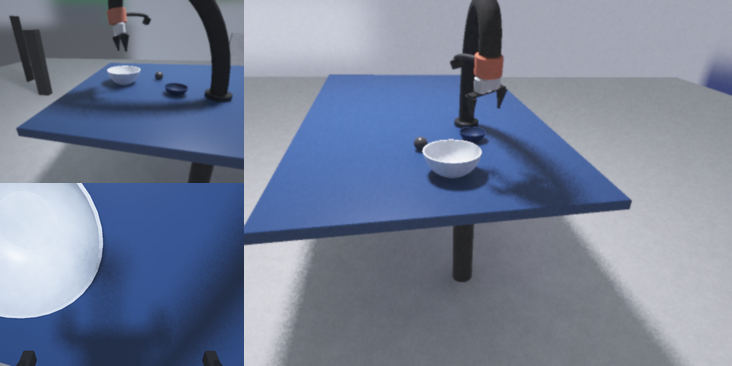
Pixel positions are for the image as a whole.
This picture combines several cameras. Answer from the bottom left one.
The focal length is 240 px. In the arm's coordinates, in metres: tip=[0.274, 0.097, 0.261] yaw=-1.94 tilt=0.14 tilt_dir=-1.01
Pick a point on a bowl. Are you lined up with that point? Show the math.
Bowl: at (46, 247)
Going straight down, the gripper lands at: (108, 247)
Error right in the image ≈ -0.069 m
Error up in the image ≈ 0.004 m
Image right, in the arm's axes = (cos(yaw), sin(yaw)) = (cos(-1.94), sin(-1.94)) = (-0.361, -0.933)
Image up, in the arm's axes = (-sin(yaw), cos(yaw)) = (0.933, -0.361)
Move = error right · image right + error up · image up = -0.069 · (-0.361, -0.933) + 0.004 · (0.933, -0.361) = (0.029, 0.063) m
New position = tip + move = (0.274, 0.097) + (0.029, 0.063) = (0.303, 0.160) m
Length of the move = √(0.029² + 0.063²) = 0.069 m
Lined up (within 0.02 m)? 0.069 ≥ 0.02, so no
